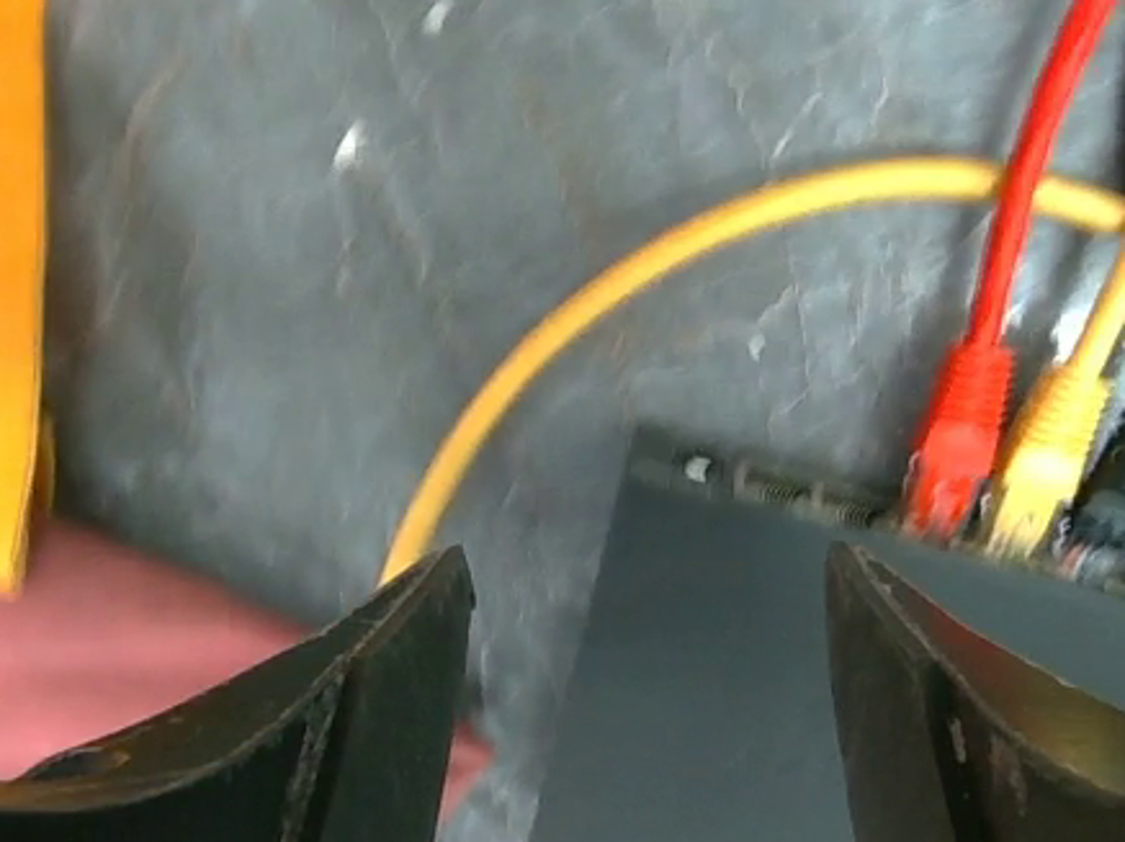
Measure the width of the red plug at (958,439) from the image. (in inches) I'd estimate 0.5 inches.
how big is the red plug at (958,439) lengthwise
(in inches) I'd put the red plug at (958,439) at 1.4 inches.
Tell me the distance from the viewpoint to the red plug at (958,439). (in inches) Approximately 7.0 inches.
